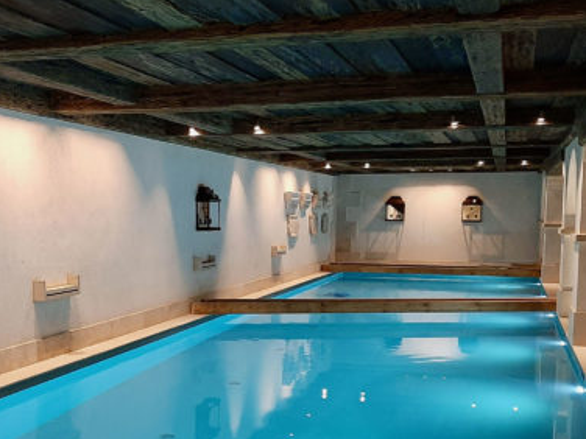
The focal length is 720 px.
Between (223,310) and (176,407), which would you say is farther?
(223,310)

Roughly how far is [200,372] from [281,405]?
1636 mm

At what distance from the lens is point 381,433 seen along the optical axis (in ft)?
20.1

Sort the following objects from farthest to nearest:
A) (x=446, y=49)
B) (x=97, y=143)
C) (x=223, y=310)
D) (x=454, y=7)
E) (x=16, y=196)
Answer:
(x=223, y=310) > (x=97, y=143) > (x=16, y=196) > (x=446, y=49) > (x=454, y=7)

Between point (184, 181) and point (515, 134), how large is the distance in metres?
5.36

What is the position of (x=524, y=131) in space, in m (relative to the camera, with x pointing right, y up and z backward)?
(3.40, 1.28, -11.16)

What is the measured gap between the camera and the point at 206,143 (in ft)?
41.7

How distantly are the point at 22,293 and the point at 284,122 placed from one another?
14.4 ft

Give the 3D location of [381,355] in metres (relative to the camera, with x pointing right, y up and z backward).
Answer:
(1.14, -1.78, -9.41)

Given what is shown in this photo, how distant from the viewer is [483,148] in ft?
47.3

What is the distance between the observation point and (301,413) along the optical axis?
6696 mm

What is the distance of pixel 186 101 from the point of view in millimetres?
7826

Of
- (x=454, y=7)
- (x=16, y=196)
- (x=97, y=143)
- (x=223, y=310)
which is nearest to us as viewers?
(x=454, y=7)

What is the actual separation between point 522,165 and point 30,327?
15217mm

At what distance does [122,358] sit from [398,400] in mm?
3583

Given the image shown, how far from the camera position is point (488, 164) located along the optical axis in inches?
735

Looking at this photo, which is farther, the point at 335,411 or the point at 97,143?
the point at 97,143

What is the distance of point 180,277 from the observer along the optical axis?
39.8 feet

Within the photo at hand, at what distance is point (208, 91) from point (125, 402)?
335 cm

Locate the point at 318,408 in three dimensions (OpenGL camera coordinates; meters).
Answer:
(0.25, -1.82, -6.86)

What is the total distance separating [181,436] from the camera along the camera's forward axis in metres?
5.94

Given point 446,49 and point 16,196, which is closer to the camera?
point 446,49

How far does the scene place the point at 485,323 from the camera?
39.9 ft
